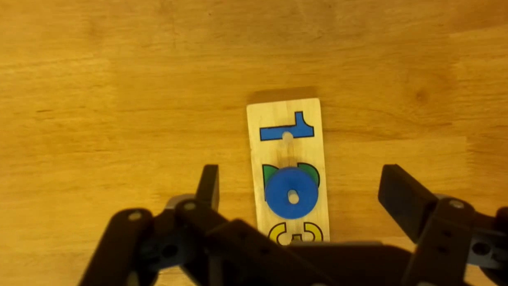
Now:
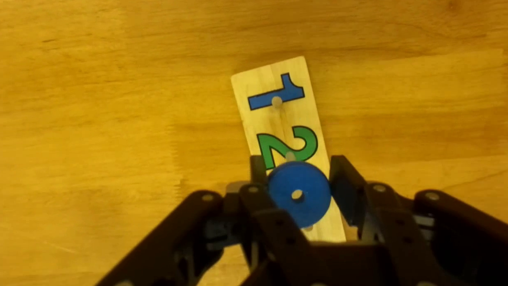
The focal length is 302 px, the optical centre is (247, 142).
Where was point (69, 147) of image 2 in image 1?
[54, 211]
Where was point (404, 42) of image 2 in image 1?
[376, 126]
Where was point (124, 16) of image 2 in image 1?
[117, 92]
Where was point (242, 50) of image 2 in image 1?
[226, 127]
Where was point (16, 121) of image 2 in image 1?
[5, 184]
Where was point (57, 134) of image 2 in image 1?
[44, 198]
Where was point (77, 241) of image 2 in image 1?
out of view
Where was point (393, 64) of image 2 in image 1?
[367, 145]
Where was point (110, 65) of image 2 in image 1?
[100, 135]
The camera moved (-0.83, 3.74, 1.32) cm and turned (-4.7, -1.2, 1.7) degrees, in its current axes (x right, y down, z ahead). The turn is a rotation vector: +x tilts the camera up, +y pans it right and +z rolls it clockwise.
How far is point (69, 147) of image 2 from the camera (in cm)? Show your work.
Match in image 1: (54, 211)
Lens distortion: small
Without the rotation = (54, 211) rotated by (4.7, 1.2, -1.7) degrees = (67, 190)
Shift in y = 190 - 147 = 43 px
Pixels from centre = 190 - 142 = 48 px
Depth = (focal length * move down - pixels from centre * move ahead) / shift = (302 * 3.74 - 48 * 1.32) / 43 = (1129.48 - 63.36) / 43 = 1066.12 / 43 = 24.8 cm
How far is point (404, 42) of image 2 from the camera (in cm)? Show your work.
Match in image 1: (376, 126)
Lens distortion: small
Without the rotation = (376, 126) rotated by (4.7, 1.2, -1.7) degrees = (384, 97)
Shift in y = 97 - 42 = 55 px
Pixels from centre = 97 - 142 = -45 px
Depth = (focal length * move down - pixels from centre * move ahead) / shift = (302 * 3.74 - (-45) * 1.32) / 55 = (1129.48 - (-59.4)) / 55 = 1188.88 / 55 = 21.6 cm
